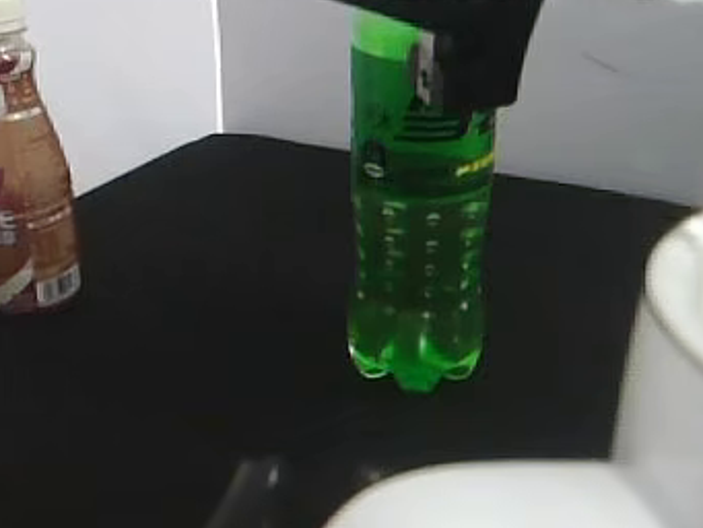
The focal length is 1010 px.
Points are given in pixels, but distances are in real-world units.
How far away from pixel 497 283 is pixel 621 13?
0.747 feet

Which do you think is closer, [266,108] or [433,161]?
[433,161]

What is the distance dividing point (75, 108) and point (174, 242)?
12.7 cm

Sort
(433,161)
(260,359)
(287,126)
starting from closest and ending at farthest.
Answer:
(433,161)
(260,359)
(287,126)

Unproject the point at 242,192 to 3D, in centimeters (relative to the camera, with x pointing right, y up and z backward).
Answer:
(-7.6, 4.9, -69.7)

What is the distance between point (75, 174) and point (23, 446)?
0.954 ft

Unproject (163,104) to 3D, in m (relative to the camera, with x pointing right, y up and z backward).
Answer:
(-0.141, 0.121, -0.758)

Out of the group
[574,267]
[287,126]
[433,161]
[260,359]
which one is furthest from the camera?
[287,126]

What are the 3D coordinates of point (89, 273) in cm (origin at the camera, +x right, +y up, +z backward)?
(-15.1, -0.5, -57.9)

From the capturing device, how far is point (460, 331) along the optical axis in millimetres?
478

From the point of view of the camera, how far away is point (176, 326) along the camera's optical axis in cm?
52.4

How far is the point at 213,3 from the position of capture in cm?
79.1

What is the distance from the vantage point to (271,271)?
1.922ft

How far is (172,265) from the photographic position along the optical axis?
58.9 cm

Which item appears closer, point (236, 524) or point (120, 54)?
point (236, 524)

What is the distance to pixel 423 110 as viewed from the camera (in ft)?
1.387

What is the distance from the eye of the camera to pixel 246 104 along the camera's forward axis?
0.823 metres

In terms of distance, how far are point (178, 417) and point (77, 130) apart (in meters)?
0.293

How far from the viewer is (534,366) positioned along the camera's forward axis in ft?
1.637

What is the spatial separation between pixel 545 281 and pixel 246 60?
1.137 feet

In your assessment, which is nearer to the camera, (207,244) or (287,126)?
(207,244)

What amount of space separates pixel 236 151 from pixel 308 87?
77 millimetres

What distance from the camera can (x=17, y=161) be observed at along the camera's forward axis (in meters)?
0.500
